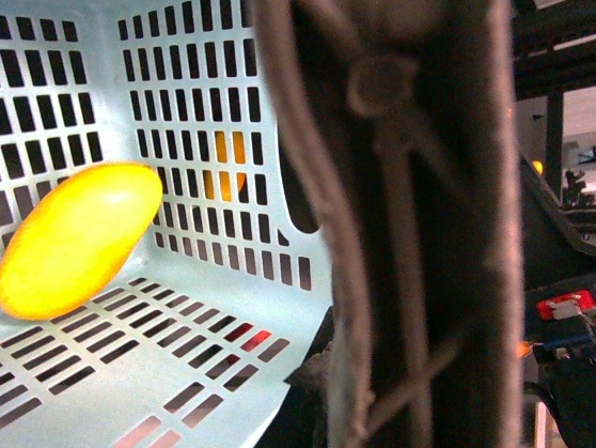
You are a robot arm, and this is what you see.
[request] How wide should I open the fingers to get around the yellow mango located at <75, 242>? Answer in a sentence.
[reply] The physical width of the yellow mango located at <75, 242> comes out to 6.7 centimetres.
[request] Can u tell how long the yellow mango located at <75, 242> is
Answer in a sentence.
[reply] Based on the photo, the length of the yellow mango located at <75, 242> is estimated at 12.3 centimetres.
